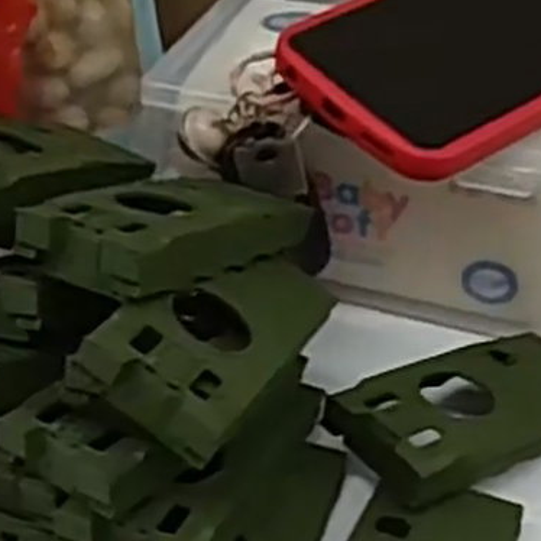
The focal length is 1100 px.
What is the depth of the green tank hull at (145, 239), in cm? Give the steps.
Edge pixels: (34, 259), (309, 208)
True size ≈ 8.9 cm
Apparent size = √((309 − 34)² + (259 − 208)²) = 280 px
Depth = focal length × true size ÷ apparent size = 1100 × 8.9 ÷ 280 = 35.0 cm
